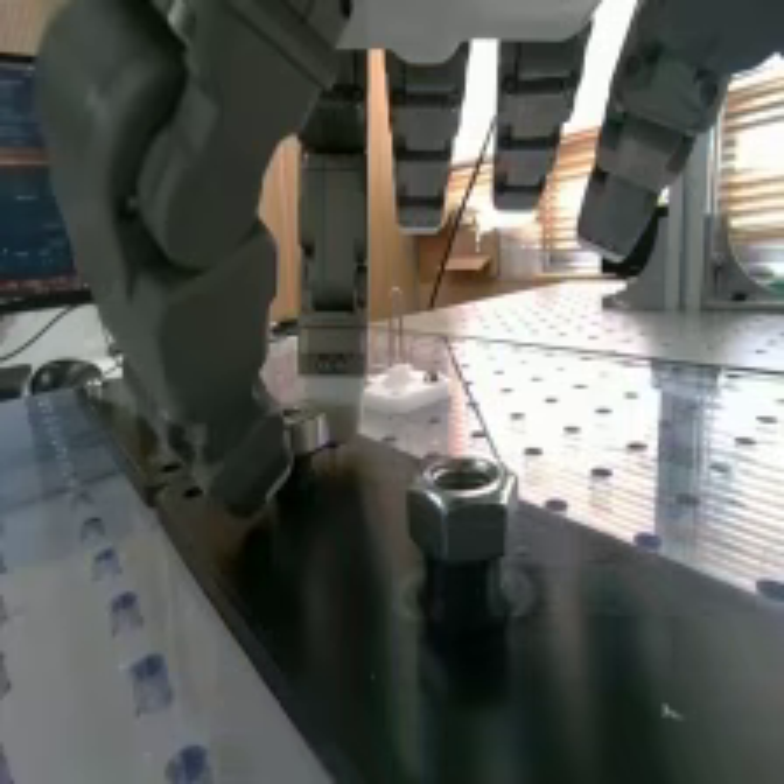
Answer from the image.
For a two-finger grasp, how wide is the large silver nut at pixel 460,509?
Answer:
0.018 meters
